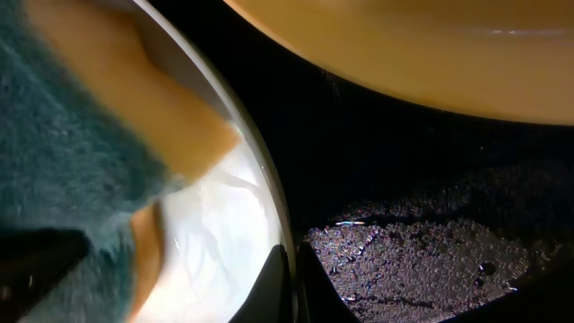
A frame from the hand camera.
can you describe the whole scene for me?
it's a close-up with a white, curved-rimmed dish on the left, with dark green fuzzy material and orange-tan pieces over it. a smooth yellow-orange rounded object is at the top right, above a dark, shiny, wet-looking surface. a black gripper tip pokes in from the bottom.
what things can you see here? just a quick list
white curved dish, dark green fuzzy material, orange-tan pieces, yellow-orange rounded object, dark wet-looking surface, black gripper tip
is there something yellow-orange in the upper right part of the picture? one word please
yes
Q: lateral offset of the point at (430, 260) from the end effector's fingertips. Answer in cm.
right: 4.9 cm
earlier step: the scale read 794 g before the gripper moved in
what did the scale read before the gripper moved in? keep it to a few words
794 g
